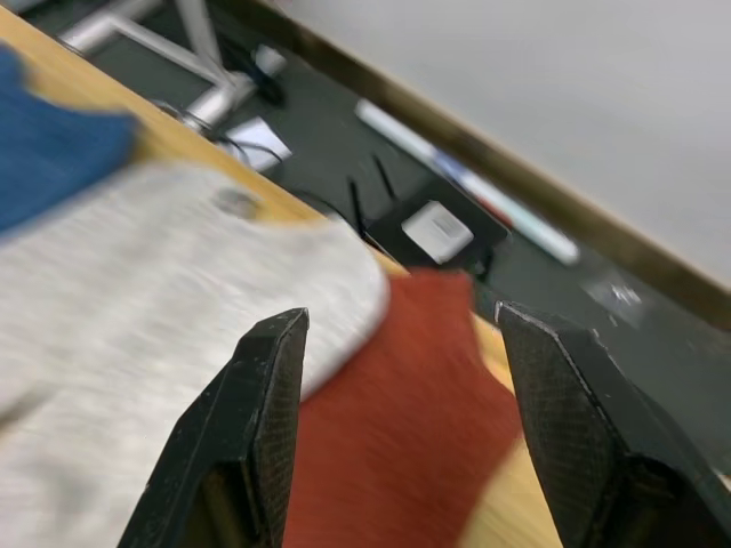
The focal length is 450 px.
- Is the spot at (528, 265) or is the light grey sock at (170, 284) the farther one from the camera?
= spot at (528, 265)
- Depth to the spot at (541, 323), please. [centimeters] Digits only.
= 8.5
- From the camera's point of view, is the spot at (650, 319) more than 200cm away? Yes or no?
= no
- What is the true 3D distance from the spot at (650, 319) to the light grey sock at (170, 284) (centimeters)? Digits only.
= 96.8
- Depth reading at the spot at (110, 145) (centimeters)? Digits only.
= 24.6
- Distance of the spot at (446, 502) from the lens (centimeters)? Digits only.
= 16.7
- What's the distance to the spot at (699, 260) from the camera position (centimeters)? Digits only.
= 83.8
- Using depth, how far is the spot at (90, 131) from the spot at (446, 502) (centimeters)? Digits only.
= 26.2
